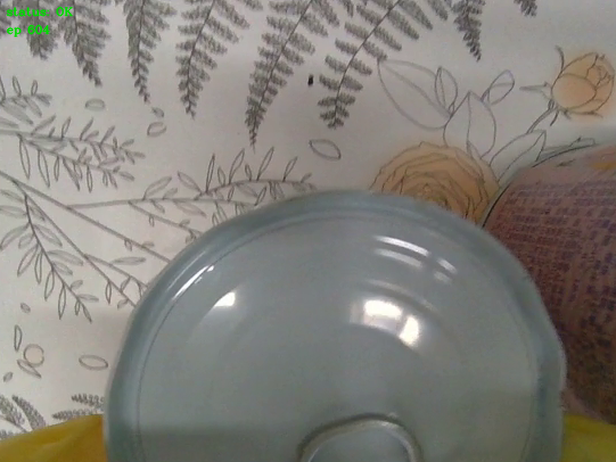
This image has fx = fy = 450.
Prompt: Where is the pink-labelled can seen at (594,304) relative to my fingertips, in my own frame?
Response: right by 2.0 inches, up by 1.2 inches, forward by 0.0 inches

